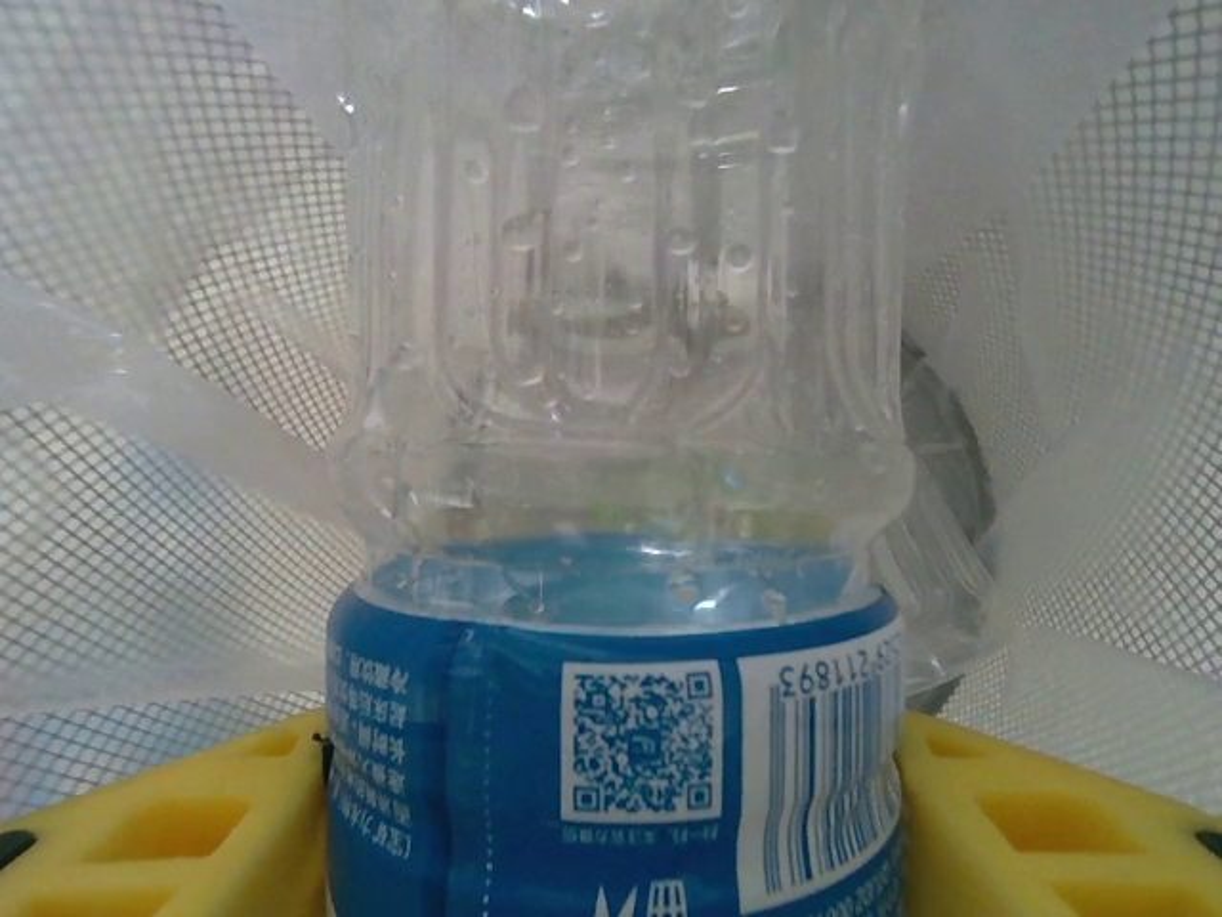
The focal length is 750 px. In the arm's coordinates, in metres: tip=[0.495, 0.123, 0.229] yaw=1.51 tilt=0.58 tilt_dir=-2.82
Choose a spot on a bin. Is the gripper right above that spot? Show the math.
Bin: at (132, 230)
Going straight down, the gripper lands at: (616, 750)
Offset right in the image ≈ -0.095 m
Offset up in the image ≈ 0.082 m
Image right, in the arm's axes = (cos(yaw), sin(yaw)) = (cos(1.51), sin(1.51)) = (0.061, 0.998)
Image up, in the arm's axes = (-sin(yaw), cos(yaw)) = (-0.998, 0.061)
Move = offset right × image right + offset up × image up = -0.095 × (0.061, 0.998) + 0.082 × (-0.998, 0.061) = (-0.088, -0.090) m
Goal = tip + move = (0.495, 0.123) + (-0.088, -0.090) = (0.407, 0.033) m
Length of the move = √((-0.088)² + (-0.090)²) = 0.126 m
Lined up (within 0.02 m)? 0.126 ≥ 0.02, so no
